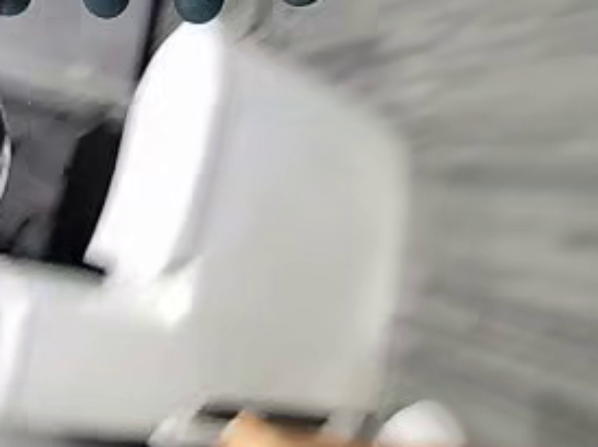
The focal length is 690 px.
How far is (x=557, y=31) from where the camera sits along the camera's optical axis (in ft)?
3.231

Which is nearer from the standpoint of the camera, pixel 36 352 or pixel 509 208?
pixel 36 352

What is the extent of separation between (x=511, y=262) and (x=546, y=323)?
90mm

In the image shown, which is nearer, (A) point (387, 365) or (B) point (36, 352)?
(B) point (36, 352)

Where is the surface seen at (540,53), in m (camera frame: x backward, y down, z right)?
(-1.003, -0.229, 0.311)

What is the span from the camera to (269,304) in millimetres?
925

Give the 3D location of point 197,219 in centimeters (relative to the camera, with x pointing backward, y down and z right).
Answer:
(-86.6, -0.5, -12.7)

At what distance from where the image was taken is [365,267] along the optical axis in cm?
99.9

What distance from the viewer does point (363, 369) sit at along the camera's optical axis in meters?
1.018

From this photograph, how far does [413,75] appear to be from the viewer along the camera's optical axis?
119.8 centimetres

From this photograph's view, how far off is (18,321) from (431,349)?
58.5 centimetres

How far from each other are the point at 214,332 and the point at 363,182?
290 mm

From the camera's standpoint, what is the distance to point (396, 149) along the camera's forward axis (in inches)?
39.77

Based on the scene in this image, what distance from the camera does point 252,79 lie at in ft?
2.888

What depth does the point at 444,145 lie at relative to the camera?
1105 millimetres

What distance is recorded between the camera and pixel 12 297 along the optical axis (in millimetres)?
819

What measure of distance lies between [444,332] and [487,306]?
81 millimetres

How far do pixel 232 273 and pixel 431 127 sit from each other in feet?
1.413

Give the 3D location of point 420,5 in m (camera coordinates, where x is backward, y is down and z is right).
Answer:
(-1.220, -0.371, 0.199)

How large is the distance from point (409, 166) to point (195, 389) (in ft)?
1.542
